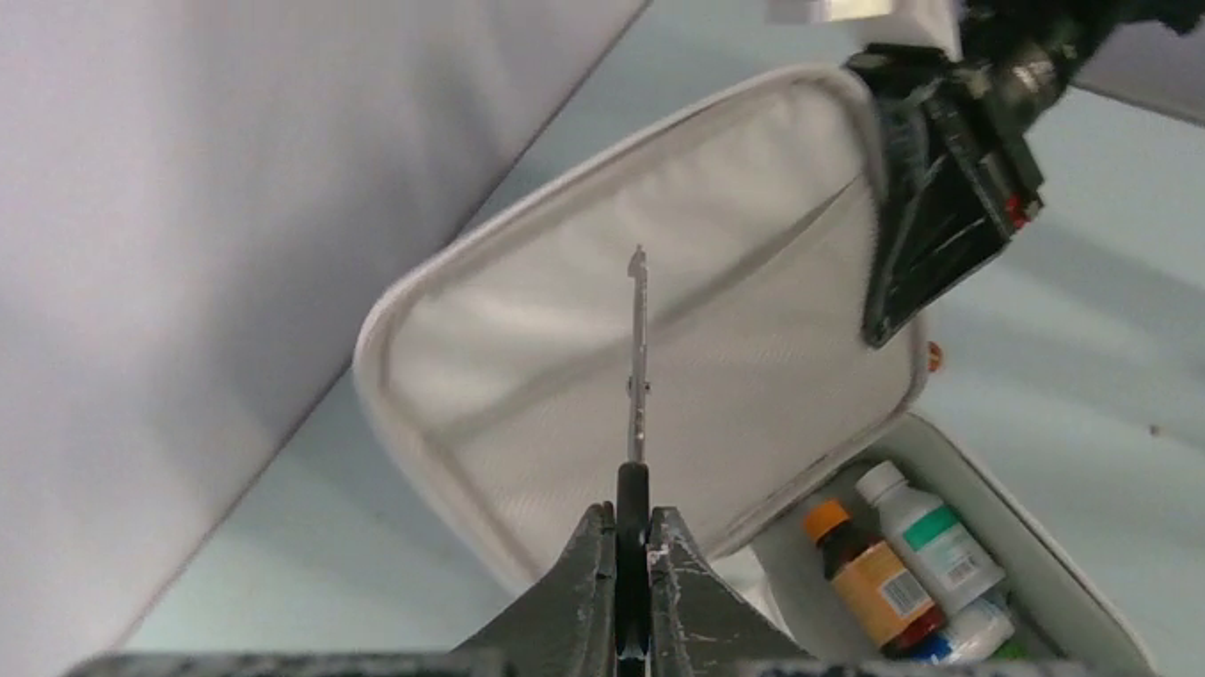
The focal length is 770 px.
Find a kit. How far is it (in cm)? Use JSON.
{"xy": [742, 187], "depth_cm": 32.3}
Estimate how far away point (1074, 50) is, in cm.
33.4
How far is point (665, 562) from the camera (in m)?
0.110
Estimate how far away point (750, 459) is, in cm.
41.0
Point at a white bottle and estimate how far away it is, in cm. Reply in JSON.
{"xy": [935, 546], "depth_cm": 45.9}
